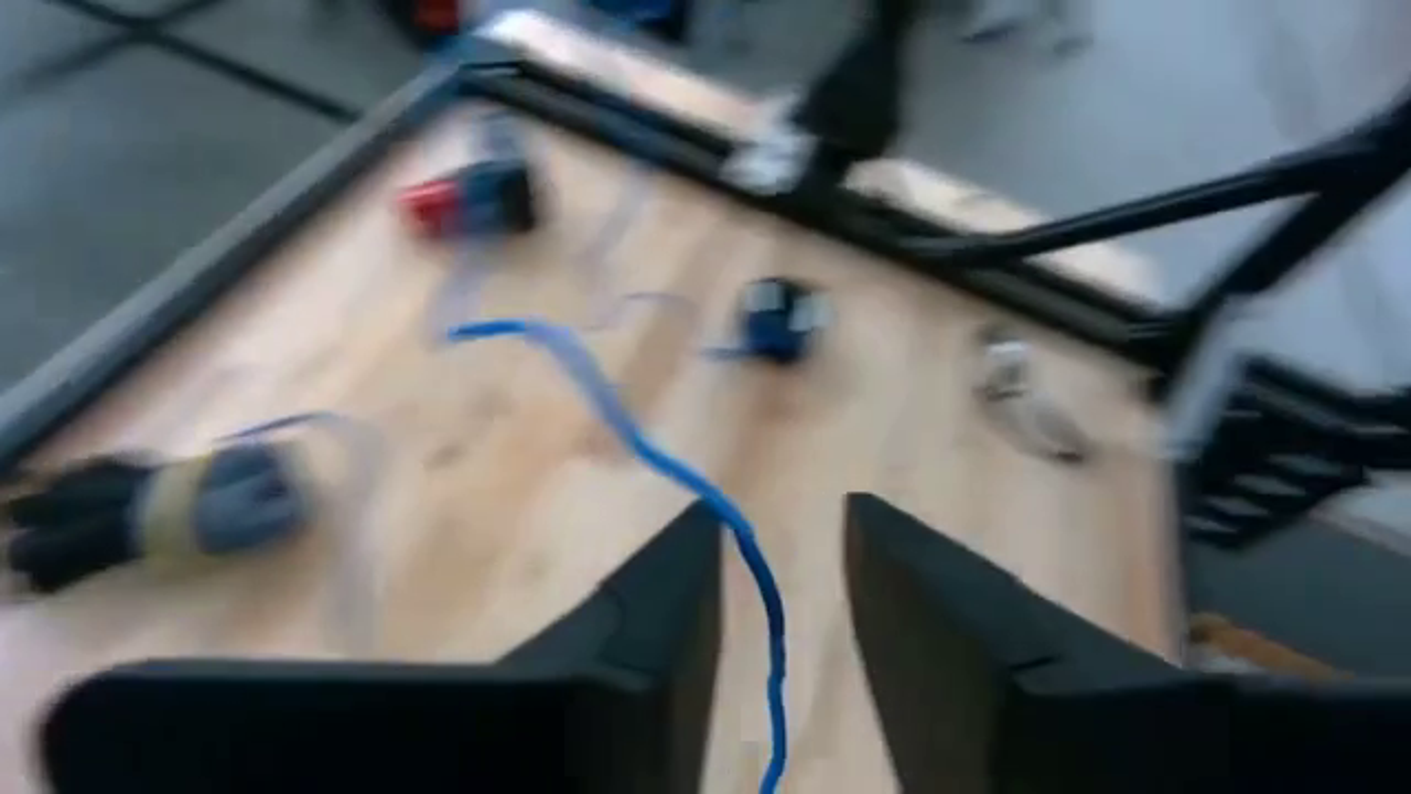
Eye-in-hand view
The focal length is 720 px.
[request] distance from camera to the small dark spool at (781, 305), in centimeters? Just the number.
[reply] 56.1
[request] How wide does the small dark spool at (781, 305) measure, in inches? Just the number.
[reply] 2.7
